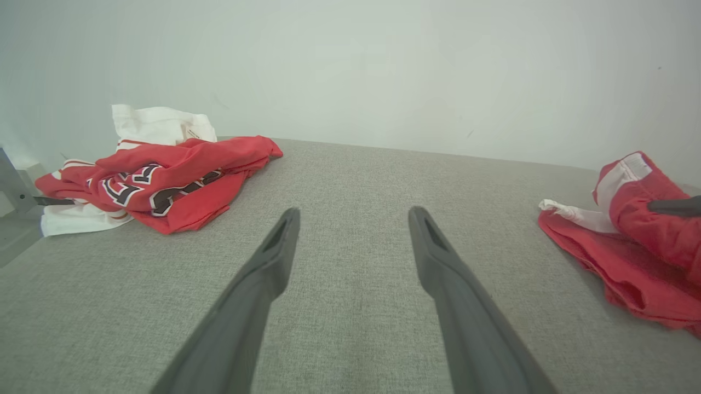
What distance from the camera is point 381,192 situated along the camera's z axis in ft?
1.08

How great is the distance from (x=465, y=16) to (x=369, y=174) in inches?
16.26

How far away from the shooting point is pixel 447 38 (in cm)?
52.9

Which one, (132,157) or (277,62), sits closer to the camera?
(132,157)

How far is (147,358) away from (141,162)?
0.545 feet

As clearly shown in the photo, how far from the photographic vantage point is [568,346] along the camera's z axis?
19.3 cm

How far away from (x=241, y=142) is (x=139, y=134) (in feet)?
0.35

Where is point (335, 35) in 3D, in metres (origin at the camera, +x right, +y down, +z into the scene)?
(-0.029, -0.352, 0.533)

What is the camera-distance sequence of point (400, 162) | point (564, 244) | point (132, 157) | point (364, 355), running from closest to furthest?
point (364, 355), point (132, 157), point (564, 244), point (400, 162)

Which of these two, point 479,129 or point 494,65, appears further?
point 479,129

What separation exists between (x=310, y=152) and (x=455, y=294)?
1.262 feet

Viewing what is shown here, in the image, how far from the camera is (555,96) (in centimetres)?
57.8

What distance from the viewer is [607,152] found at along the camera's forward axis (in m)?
0.64

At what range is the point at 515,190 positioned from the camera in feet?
1.19

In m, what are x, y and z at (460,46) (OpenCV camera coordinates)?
(0.228, -0.333, 0.536)

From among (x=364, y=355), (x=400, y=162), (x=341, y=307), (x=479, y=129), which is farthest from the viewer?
(x=479, y=129)

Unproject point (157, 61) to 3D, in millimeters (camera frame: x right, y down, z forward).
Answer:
(-421, -325, 566)

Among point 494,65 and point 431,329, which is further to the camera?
point 494,65

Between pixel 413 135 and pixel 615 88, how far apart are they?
0.46m

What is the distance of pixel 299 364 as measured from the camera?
0.17 metres

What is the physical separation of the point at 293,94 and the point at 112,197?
44.8 cm

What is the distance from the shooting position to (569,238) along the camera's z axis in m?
0.27

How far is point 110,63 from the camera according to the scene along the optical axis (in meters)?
0.57
